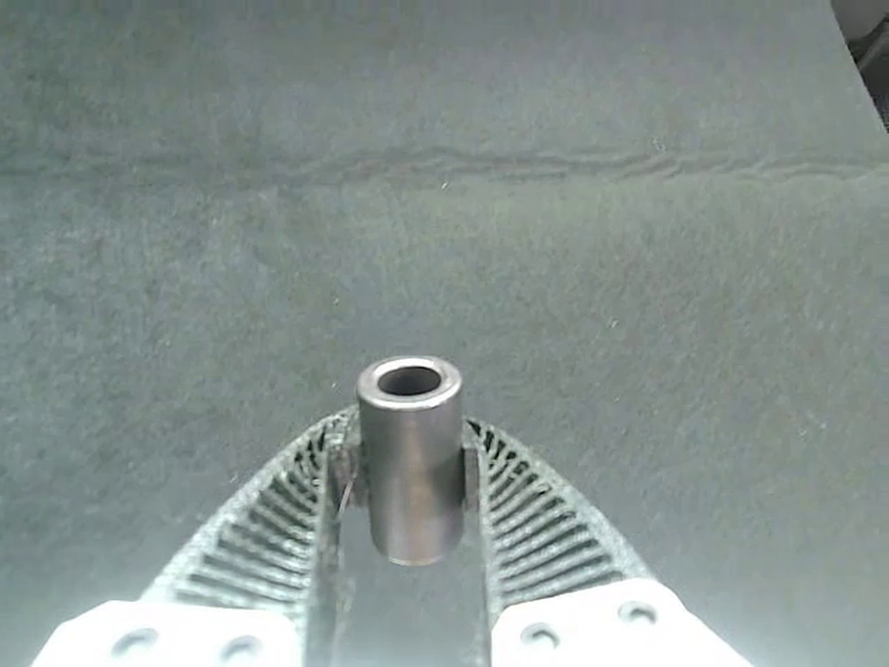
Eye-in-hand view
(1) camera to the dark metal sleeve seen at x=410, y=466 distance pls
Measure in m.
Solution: Approximately 0.113 meters.
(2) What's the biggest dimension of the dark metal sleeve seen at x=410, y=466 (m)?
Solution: It's 0.041 meters long.
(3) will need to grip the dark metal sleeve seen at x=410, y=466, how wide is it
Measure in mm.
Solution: It's about 20 millimeters across.
